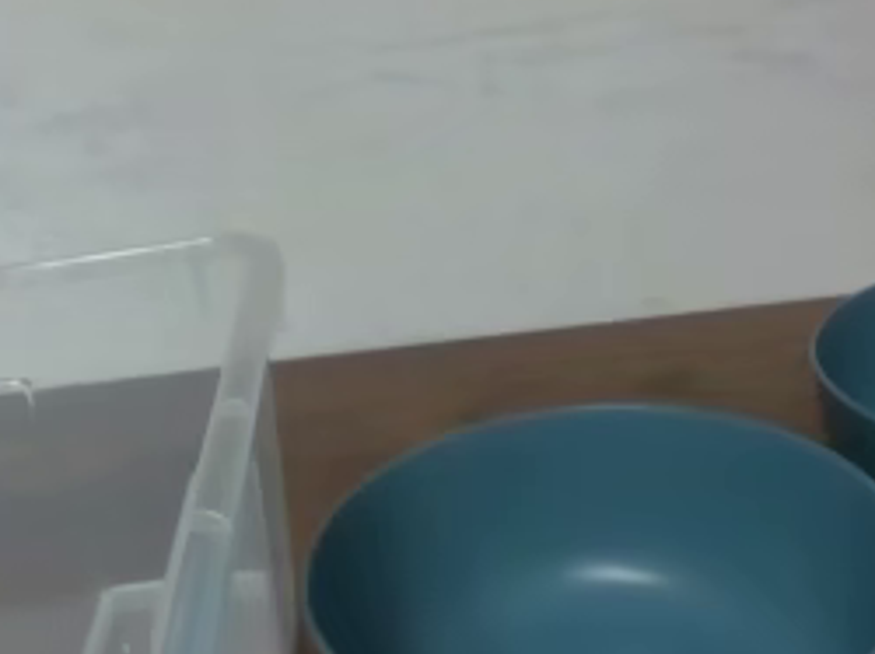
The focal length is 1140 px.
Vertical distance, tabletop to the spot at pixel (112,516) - 1.8 inches
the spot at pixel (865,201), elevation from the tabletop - 1.9 inches
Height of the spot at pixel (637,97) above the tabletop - 4.6 inches
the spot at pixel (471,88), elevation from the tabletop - 5.2 inches
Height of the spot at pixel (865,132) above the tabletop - 3.3 inches
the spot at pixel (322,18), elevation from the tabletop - 6.8 inches
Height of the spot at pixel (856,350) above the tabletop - 1.8 inches
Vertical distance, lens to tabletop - 9.6 inches
